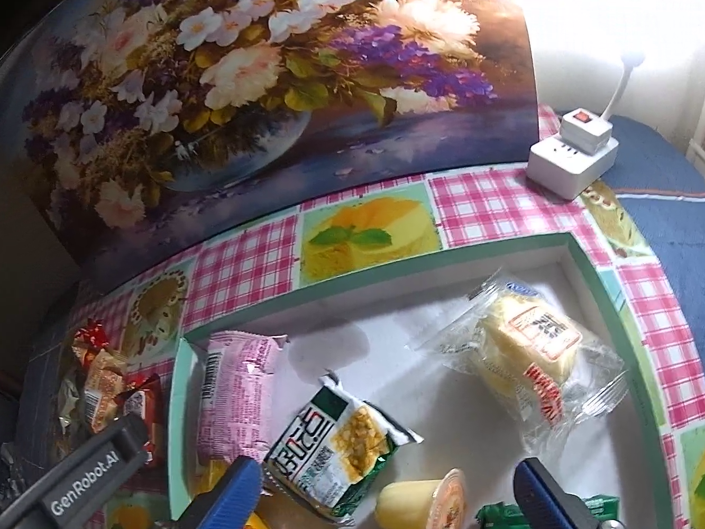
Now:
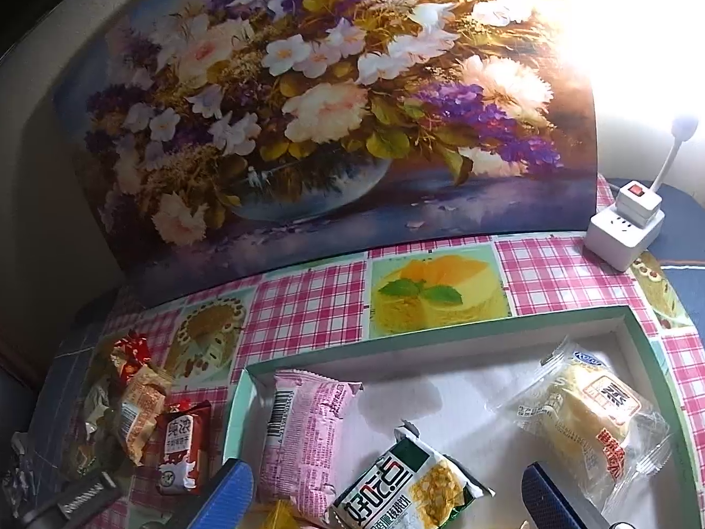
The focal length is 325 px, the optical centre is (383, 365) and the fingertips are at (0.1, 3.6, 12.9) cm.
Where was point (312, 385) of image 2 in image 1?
[237, 344]
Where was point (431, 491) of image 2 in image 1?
[353, 440]
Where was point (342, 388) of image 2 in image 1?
[267, 343]
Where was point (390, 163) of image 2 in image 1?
[310, 114]
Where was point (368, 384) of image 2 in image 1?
[297, 336]
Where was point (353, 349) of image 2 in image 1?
[279, 303]
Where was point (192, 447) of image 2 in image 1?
[146, 421]
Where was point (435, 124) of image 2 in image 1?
[352, 69]
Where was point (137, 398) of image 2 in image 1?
[97, 383]
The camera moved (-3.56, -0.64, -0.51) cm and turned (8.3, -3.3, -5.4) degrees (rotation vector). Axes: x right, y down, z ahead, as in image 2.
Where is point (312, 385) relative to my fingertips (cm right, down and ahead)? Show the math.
Match in image 1: (237, 344)
Lens distortion: too large to triangulate
Estimated depth ≈ 20.2 cm
Right of the camera = (x − centre x) × depth ÷ focal length = (312 − 383) × 20.2 ÷ 325 = -4.4 cm
Down from the camera = (y − centre y) × depth ÷ focal length = (385 − 365) × 20.2 ÷ 325 = 1.2 cm
From the fingertips = (right, down, depth) − fingertips = (-4.4, 1.2, 20.2) − (0.1, 3.6, 12.9) = (-4.5, -2.4, 7.3) cm
Between the fingers? no
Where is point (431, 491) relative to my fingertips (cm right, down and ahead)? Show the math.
Match in image 1: (353, 440)
Lens distortion: small
With the camera's turn undone = (353, 440) rotated by (-8.3, 3.3, 5.4) degrees = (361, 489)
Shift in x = 361 − 431 = -70 px
Pixels from centre = 361 − 383 = -22 px
Depth = (focal length × move right − pixels from centre × move ahead) ÷ shift = (325 × (-3.56) − (-22) × (-0.51)) ÷ (-70) = (-1157 − 11.22) ÷ (-70) = -1168.22 ÷ (-70) = 16.7 cm
Right of the camera ≈ 2.6 cm
Down from the camera ≈ 6.9 cm
From the fingertips = (right, down, depth) − fingertips = (2.6, 6.9, 16.7) − (0.1, 3.6, 12.9) = (2.5, 3.3, 3.8) cm
Between the fingers? no
